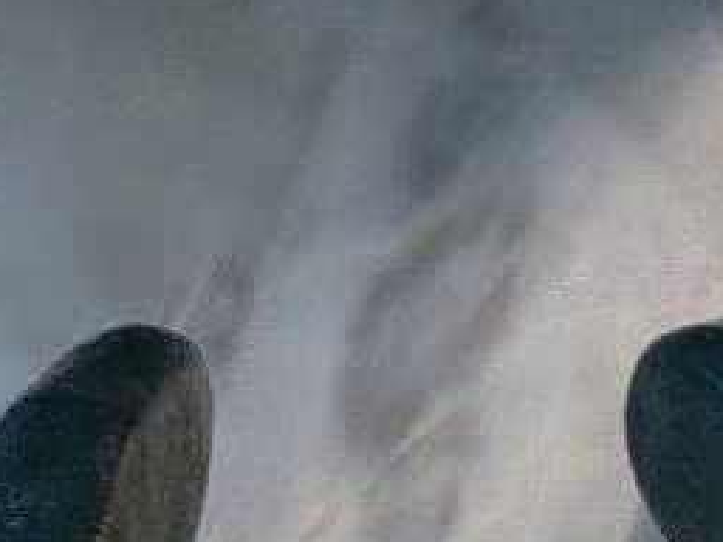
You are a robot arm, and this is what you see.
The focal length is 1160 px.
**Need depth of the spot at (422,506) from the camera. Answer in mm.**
about 617 millimeters

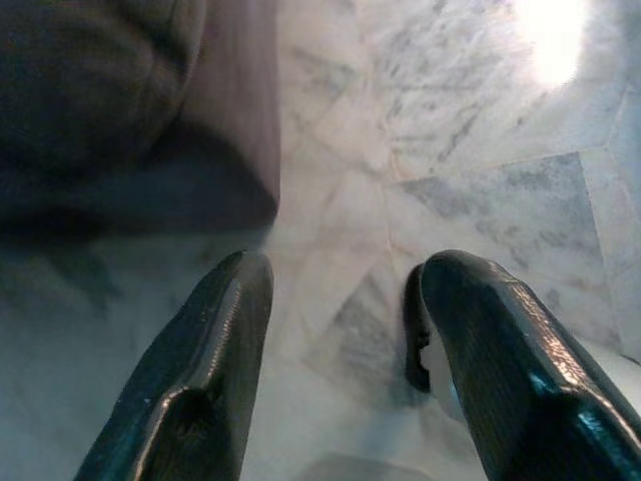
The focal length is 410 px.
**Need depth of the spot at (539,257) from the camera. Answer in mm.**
about 634 millimeters

